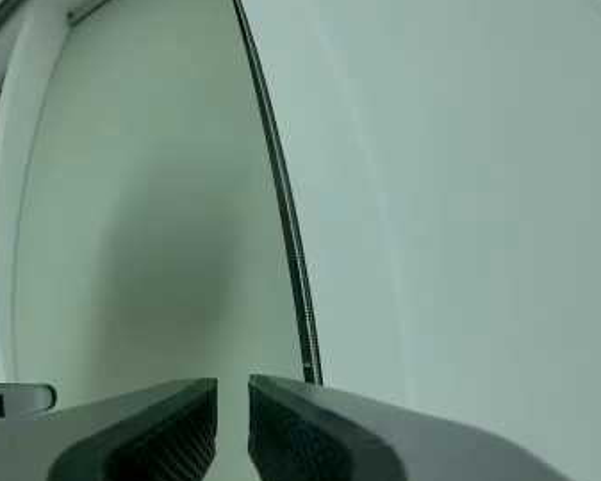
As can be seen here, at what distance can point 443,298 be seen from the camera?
32.0 centimetres

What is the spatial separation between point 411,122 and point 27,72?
48.38 inches

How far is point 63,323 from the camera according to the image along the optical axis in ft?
1.623

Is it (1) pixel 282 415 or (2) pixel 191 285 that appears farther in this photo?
(2) pixel 191 285

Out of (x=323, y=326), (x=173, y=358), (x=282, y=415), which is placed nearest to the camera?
(x=282, y=415)

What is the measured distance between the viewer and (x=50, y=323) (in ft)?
1.636

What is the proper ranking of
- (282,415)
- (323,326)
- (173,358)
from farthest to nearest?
1. (173,358)
2. (323,326)
3. (282,415)

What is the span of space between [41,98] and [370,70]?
3.640 feet

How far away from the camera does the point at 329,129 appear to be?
1.188 ft

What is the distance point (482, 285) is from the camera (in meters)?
0.316

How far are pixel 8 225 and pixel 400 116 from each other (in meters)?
0.980

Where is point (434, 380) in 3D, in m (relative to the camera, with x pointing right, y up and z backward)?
(0.170, -0.167, -0.308)

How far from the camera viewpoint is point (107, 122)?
0.585m

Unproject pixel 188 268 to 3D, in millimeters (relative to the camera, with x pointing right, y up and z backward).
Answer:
(-216, -54, -489)

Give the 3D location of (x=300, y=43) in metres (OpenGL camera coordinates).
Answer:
(0.014, 0.314, -0.384)

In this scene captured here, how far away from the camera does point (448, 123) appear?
343mm

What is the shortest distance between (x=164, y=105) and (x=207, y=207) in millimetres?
311

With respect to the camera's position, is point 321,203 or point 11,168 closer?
point 321,203

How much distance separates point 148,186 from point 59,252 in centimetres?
33.1

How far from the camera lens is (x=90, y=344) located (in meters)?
0.478

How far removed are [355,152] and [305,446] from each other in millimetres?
341

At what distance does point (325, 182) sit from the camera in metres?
0.354
